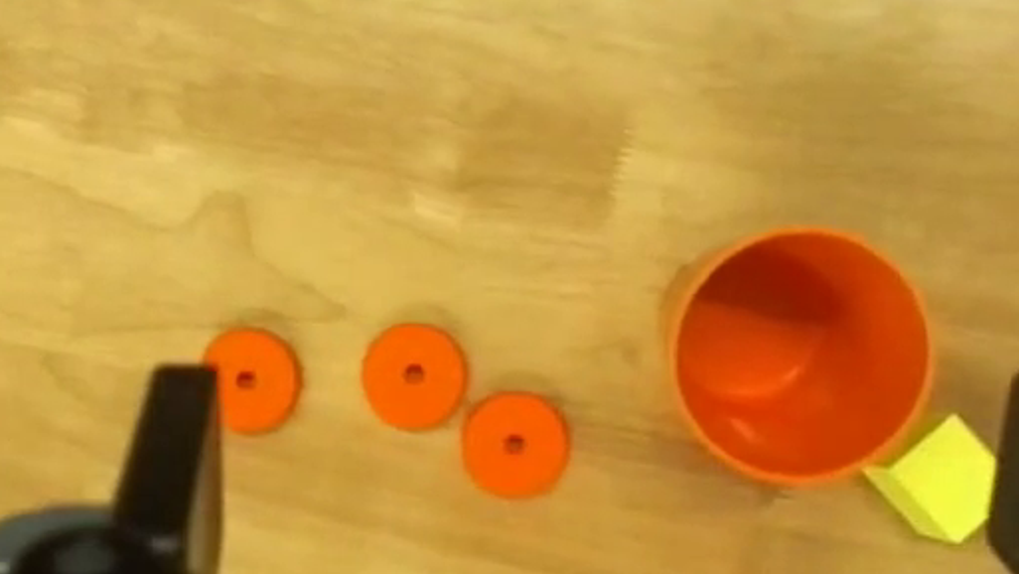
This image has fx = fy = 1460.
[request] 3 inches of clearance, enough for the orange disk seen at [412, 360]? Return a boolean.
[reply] True
